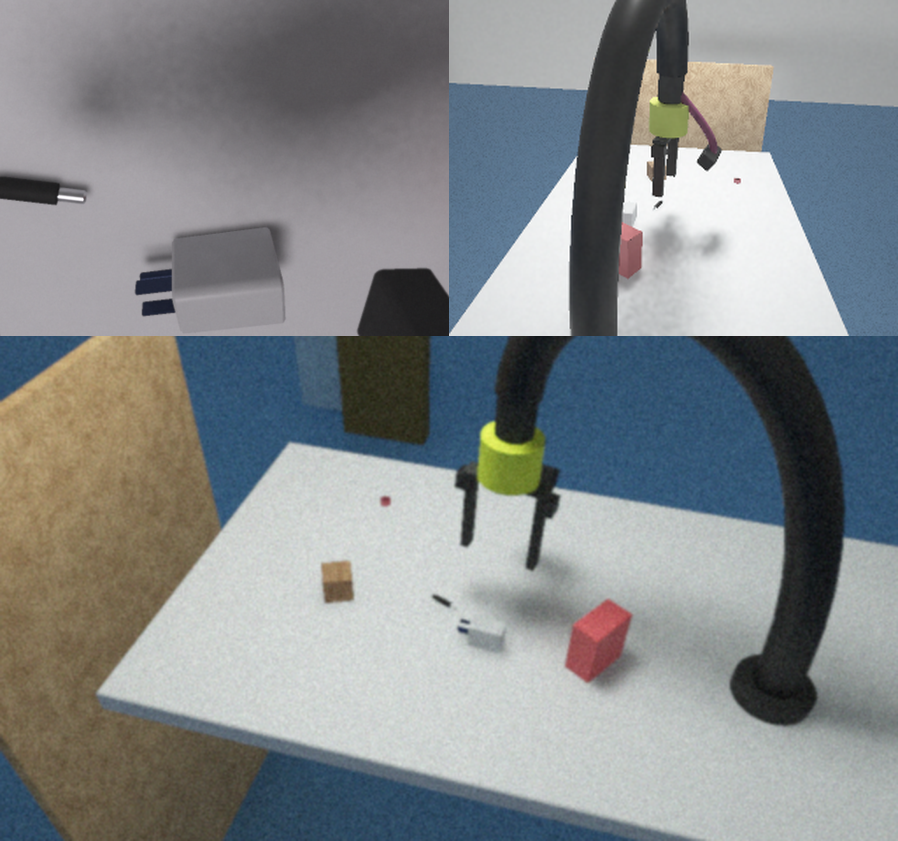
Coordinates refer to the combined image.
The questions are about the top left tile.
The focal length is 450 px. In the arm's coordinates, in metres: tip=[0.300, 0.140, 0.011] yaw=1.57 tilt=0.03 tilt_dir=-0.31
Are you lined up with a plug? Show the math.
Plug: at (31, 191)
Going straight down, the gripper lands at: (176, 114)
Gap right in the image ≈ -0.055 m
Gap up in the image ≈ -0.027 m
Image right, in the arm's axes = (cos(yaw), sin(yaw)) = (cos(1.57), sin(1.57)) = (0.001, 1.000)
Image up, in the arm's axes = (-sin(yaw), cos(yaw)) = (-1.000, 0.001)
Move = gap right · image right + gap up · image up = -0.055 · (0.001, 1.000) + (-0.027) · (-1.000, 0.001) = (0.027, -0.055) m
Goal = tip + move = (0.300, 0.140) + (0.027, -0.055) = (0.327, 0.085) m
Distance to move = √(0.027² + (-0.055)²) = 0.061 m
Lined up (within 0.02 m)? 0.061 ≥ 0.02, so no
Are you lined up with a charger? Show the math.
Charger: at (218, 282)
Going straight down, the gripper lands at: (176, 114)
Gap right in the image ≈ 0.014 m
Gap up in the image ≈ -0.053 m
Image right, in the arm's axes = (cos(yaw), sin(yaw)) = (cos(1.57), sin(1.57)) = (0.001, 1.000)
Image up, in the arm's axes = (-sin(yaw), cos(yaw)) = (-1.000, 0.001)
Move = gap right · image right + gap up · image up = 0.014 · (0.001, 1.000) + (-0.053) · (-1.000, 0.001) = (0.053, 0.014) m
Goal = tip + move = (0.300, 0.140) + (0.053, 0.014) = (0.353, 0.154) m
Distance to move = √(0.053² + 0.014²) = 0.055 m
Lined up (within 0.02 m)? 0.055 ≥ 0.02, so no
